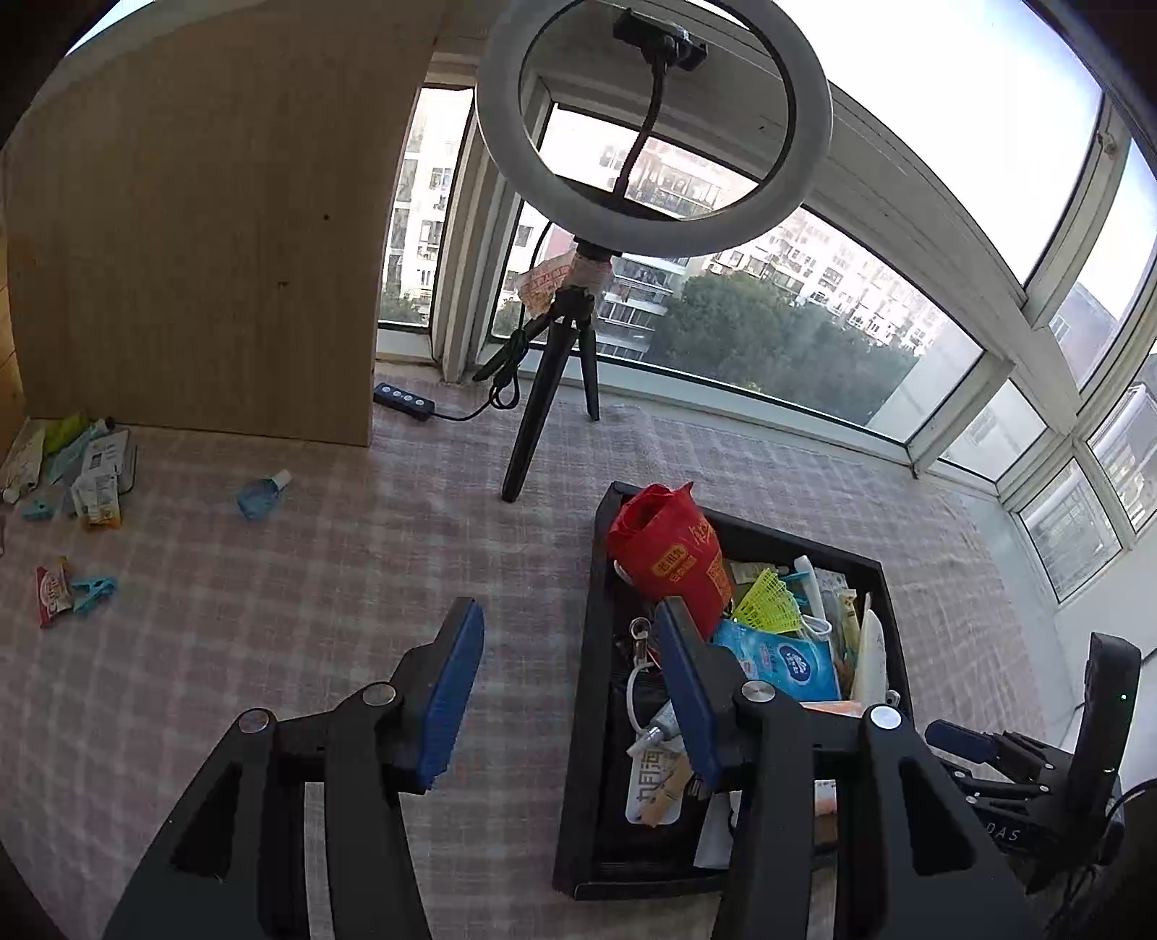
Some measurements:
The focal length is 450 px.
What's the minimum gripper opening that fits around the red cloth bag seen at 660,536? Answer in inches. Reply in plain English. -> I'd put it at 4.3 inches.
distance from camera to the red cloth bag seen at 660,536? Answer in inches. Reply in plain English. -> Depth: 12.2 inches.
